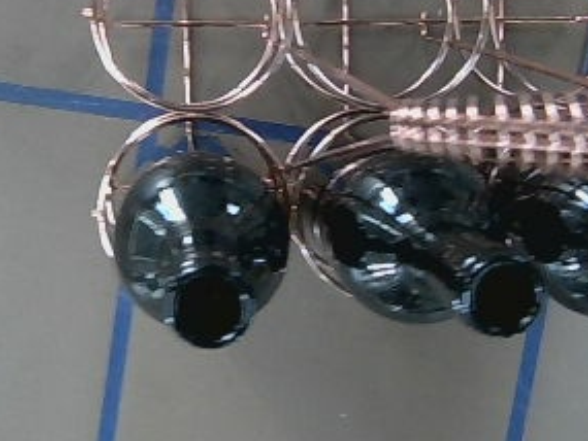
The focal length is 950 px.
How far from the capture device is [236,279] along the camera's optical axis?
0.922 ft

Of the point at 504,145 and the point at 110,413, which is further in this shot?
the point at 110,413

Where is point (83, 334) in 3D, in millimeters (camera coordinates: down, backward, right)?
(64, -533, -118)

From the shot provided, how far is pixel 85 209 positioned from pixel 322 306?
5.67 inches

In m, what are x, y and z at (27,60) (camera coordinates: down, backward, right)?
(-0.086, -0.506, -0.143)

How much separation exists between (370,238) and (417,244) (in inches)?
1.08

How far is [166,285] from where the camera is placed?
281mm

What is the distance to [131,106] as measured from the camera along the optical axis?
51.5cm

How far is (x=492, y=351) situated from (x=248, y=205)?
25.1cm

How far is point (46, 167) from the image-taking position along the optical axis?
1.693 ft

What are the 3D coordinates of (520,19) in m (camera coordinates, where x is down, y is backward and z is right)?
(-0.111, -0.527, 0.125)

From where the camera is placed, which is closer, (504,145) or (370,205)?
(504,145)

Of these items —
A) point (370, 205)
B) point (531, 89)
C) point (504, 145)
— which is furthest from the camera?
point (531, 89)

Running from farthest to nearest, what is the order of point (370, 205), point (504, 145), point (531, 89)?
point (531, 89) > point (370, 205) > point (504, 145)

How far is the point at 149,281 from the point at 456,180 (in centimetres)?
12.9

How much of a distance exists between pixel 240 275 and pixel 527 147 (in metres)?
0.099

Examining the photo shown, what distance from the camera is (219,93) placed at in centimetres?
52.0

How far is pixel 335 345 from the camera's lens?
21.63 inches

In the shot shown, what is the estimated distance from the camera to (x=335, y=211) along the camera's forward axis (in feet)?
1.259

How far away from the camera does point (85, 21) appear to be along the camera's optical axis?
1.660 ft

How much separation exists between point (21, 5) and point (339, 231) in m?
0.236

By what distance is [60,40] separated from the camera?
1.660 feet
